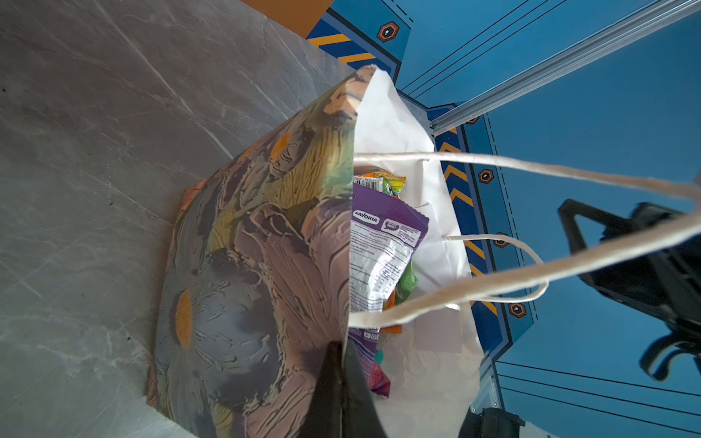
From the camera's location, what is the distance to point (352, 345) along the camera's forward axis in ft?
0.294

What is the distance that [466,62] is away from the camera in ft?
2.079

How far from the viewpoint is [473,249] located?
82.8 centimetres

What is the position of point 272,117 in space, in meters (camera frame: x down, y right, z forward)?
(-0.150, -0.115, 0.405)

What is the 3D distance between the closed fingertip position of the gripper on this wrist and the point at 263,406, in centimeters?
4.4

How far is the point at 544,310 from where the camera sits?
2.288 ft

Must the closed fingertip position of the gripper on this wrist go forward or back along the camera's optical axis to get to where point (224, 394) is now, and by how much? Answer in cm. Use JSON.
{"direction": "forward", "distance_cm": 3.1}

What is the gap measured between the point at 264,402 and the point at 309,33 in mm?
562

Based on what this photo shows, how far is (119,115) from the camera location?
0.884ft

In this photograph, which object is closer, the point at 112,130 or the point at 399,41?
the point at 112,130

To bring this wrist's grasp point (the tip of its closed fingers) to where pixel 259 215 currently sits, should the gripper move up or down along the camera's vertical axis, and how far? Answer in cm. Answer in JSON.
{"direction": "up", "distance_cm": 5.1}

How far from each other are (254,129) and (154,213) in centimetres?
17.6

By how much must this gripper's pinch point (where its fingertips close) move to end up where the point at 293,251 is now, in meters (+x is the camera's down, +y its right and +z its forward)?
(-0.037, -0.019, 0.005)

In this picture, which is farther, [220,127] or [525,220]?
[525,220]

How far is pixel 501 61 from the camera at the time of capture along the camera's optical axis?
648 millimetres

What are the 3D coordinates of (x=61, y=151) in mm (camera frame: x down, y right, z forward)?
(-57, -267, 234)

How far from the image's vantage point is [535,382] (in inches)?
28.00

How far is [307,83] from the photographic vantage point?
0.477 metres

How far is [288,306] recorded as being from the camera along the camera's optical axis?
0.101 m

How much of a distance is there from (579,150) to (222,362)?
0.888m

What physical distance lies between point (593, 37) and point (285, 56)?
74.6 centimetres

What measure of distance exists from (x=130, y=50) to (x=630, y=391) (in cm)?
113.7

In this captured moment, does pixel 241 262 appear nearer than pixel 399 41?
Yes

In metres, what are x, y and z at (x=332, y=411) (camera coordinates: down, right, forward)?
(0.047, -0.002, 0.063)

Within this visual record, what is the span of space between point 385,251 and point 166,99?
0.319m

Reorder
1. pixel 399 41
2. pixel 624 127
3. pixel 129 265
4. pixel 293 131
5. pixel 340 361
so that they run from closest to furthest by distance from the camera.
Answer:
pixel 340 361, pixel 293 131, pixel 129 265, pixel 399 41, pixel 624 127

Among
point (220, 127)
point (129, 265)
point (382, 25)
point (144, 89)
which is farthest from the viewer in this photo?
point (382, 25)
